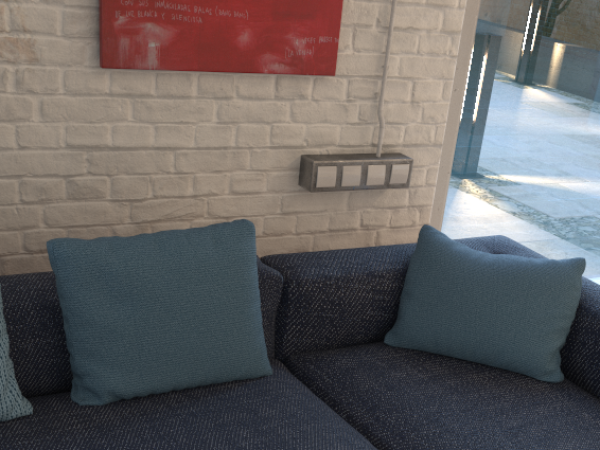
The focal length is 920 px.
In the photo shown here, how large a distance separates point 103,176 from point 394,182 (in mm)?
990

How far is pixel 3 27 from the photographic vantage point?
2.58m

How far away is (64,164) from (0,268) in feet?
1.14

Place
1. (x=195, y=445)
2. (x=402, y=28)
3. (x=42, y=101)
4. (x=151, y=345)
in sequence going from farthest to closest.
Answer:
1. (x=402, y=28)
2. (x=42, y=101)
3. (x=151, y=345)
4. (x=195, y=445)

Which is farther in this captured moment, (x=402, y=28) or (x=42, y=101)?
(x=402, y=28)

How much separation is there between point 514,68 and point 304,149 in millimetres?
972

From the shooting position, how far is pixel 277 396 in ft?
7.95

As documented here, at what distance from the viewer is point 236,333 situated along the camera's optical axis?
245 cm

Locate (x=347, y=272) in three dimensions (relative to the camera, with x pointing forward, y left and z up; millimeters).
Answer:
(2831, -142, -143)

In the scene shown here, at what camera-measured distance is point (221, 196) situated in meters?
3.03

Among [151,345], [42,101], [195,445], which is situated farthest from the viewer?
[42,101]

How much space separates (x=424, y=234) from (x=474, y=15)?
855 millimetres

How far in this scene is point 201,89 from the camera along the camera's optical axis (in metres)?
2.90

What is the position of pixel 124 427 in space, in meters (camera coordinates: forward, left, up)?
(2.20, 0.42, -0.48)

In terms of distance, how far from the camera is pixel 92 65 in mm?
2718

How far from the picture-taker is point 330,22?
300cm

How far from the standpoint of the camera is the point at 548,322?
2.71 metres

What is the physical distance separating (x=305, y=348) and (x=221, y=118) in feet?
2.43

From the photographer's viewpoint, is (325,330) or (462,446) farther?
(325,330)

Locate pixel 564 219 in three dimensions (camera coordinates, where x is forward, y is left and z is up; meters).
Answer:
(4.01, -1.14, 0.03)

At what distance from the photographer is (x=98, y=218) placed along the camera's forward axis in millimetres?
2849

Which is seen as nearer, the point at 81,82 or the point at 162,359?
the point at 162,359

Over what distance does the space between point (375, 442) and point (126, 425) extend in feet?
2.11
